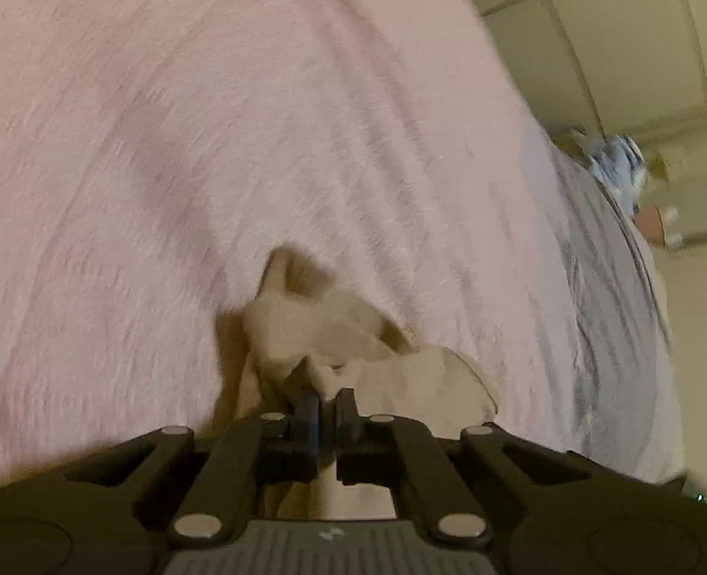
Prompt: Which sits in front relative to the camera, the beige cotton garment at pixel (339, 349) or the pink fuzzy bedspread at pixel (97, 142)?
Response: It's the pink fuzzy bedspread.

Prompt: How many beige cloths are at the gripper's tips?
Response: One

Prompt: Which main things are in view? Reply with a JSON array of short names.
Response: ["pink bedspread", "beige cloth", "black gripper", "grey fabric", "tiled floor", "blue and white item"]

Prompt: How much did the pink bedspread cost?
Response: The photo can't show what the bedspread cost.

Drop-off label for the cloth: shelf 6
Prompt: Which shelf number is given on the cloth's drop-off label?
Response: Shelf 6

